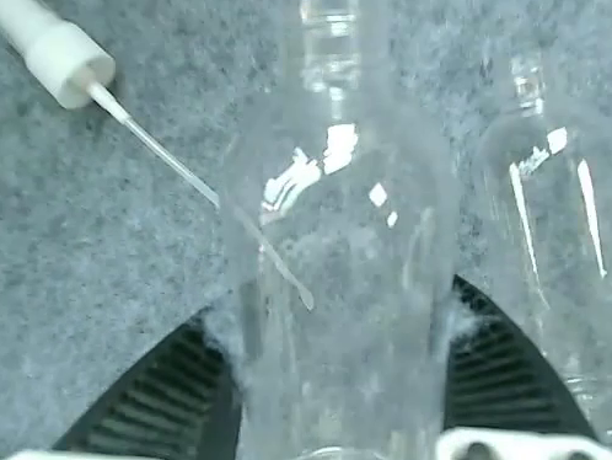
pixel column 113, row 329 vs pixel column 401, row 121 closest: pixel column 401, row 121
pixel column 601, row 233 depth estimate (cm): 19
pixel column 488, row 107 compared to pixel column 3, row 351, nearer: pixel column 488, row 107
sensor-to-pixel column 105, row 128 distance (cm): 19
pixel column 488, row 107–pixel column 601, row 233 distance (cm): 6
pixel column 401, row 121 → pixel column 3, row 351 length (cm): 17
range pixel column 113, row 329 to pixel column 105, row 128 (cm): 7
